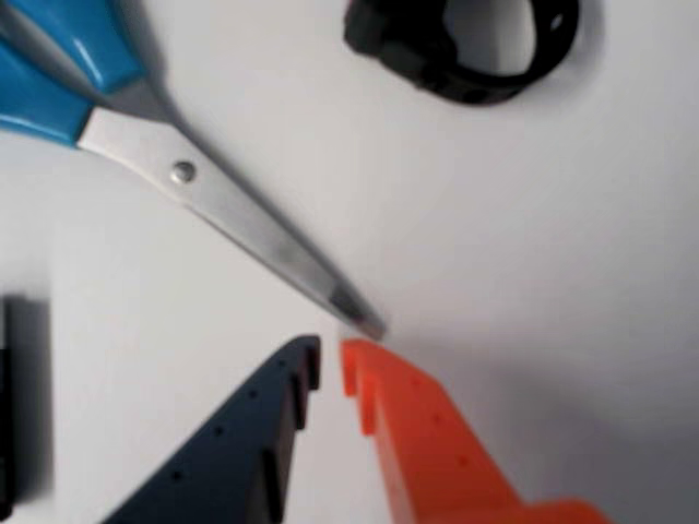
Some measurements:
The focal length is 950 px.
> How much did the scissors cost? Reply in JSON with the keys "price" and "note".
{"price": null, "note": "The photo can't show what the scissors cost."}
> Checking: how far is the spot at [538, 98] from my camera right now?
21.4 centimeters.
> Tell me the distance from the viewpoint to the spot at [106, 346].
20.4 centimeters.
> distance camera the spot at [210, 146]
20.8 centimeters.
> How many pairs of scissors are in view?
One pair.
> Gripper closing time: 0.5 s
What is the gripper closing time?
0.5 s
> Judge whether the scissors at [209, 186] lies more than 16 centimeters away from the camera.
Yes.
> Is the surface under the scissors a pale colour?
Yes, it's pale.
